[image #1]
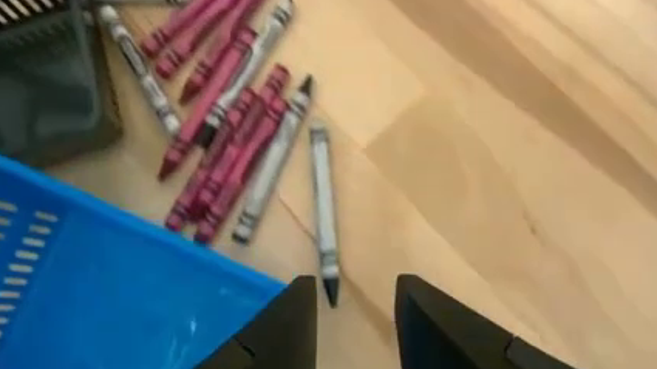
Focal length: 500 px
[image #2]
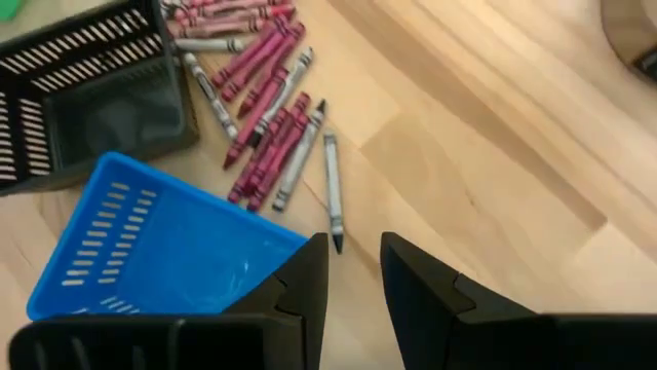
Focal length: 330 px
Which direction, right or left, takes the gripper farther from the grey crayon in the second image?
right

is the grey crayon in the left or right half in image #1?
left

